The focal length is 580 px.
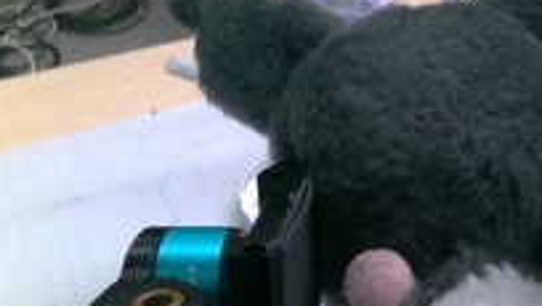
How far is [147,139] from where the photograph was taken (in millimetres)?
340

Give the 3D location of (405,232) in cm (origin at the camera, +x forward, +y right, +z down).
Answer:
(8.0, 1.9, 1.1)

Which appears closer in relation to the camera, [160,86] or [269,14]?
[269,14]

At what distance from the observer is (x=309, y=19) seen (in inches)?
3.92

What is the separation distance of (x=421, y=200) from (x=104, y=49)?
134.5cm

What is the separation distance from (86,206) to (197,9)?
0.226 m

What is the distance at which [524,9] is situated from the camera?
94 millimetres

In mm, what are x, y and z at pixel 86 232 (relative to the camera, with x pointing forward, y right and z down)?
(301, -87, 39)

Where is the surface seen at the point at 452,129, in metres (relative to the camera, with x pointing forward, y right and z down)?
(0.078, 0.025, -0.003)

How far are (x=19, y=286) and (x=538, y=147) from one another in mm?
262

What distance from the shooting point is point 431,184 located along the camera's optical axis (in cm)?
7.8

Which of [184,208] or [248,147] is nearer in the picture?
[184,208]

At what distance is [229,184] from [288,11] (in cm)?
22.3

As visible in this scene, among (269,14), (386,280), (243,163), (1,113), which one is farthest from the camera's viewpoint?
(1,113)

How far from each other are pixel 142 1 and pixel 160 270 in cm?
145.0

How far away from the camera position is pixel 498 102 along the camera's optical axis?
7.9 centimetres

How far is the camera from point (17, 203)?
0.313 metres

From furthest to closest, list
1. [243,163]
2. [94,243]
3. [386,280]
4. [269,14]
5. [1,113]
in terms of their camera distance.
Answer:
[1,113]
[243,163]
[94,243]
[269,14]
[386,280]

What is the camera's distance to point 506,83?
8.1cm

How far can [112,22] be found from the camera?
55.55 inches

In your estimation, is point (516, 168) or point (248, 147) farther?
point (248, 147)

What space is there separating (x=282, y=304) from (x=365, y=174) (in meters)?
0.021

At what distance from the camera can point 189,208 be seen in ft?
1.013
